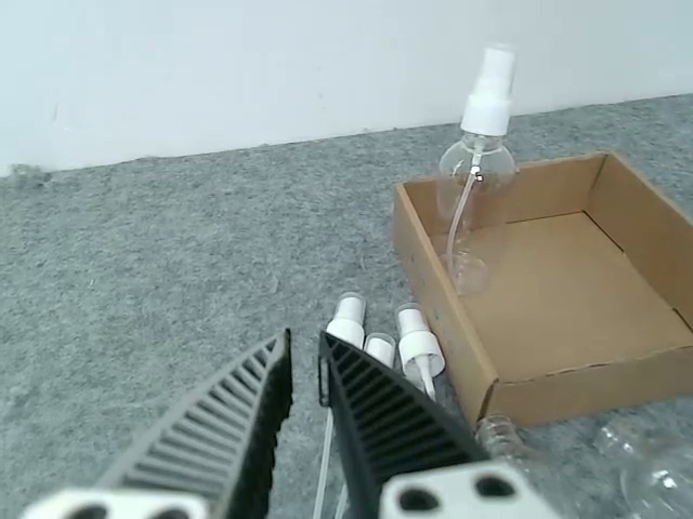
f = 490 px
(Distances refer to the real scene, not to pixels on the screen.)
**Compute the norm of the vector from the point at column 376, row 208 to the point at column 387, row 35.**
Around 20.5 centimeters

**Estimate the distance that separates the point at column 666, row 236 and the point at column 366, row 308.**
Around 23.0 centimeters

**Depth comparison between the point at column 557, row 413 and the point at column 366, row 308: which is farther?**
The point at column 366, row 308

**How far is the point at column 666, row 236 from me, looking through this camera?**
Around 36.4 centimeters

**Which object, the point at column 493, row 74 or the point at column 324, row 224, has more distance to the camera?**
The point at column 324, row 224

**Based on this photo, what's the distance between the point at column 557, row 413 and the point at column 493, row 74?**
Around 20.8 centimeters

